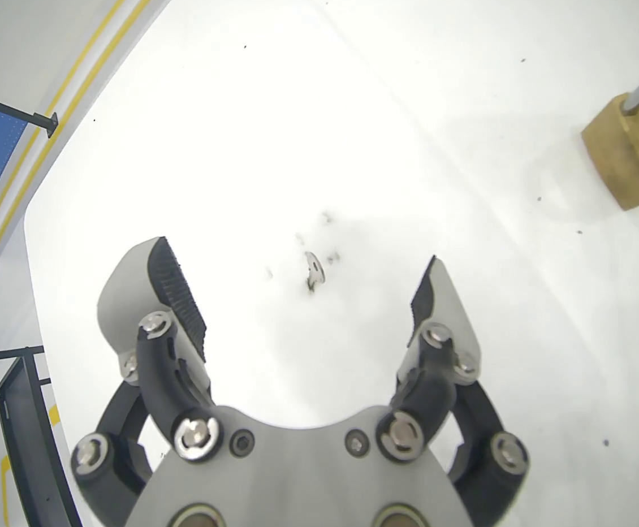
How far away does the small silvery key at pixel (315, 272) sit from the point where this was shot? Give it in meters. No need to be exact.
0.17 meters

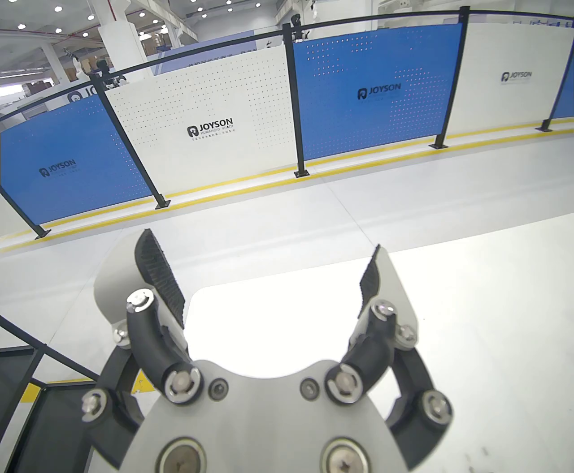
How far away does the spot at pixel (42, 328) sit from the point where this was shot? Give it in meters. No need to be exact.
1.27 meters

